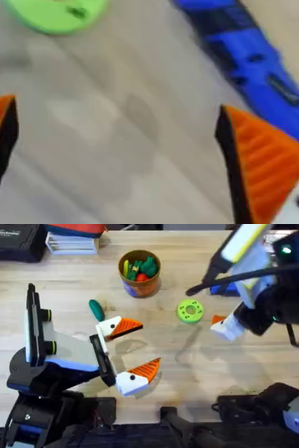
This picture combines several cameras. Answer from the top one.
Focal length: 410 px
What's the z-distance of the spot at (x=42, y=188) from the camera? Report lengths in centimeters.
35.3 cm

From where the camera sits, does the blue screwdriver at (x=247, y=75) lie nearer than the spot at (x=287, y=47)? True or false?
true

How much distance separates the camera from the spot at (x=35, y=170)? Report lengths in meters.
0.349 m

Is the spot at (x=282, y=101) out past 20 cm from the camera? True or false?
true

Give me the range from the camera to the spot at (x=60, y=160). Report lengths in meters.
0.357 m

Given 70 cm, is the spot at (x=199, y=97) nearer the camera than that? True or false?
true

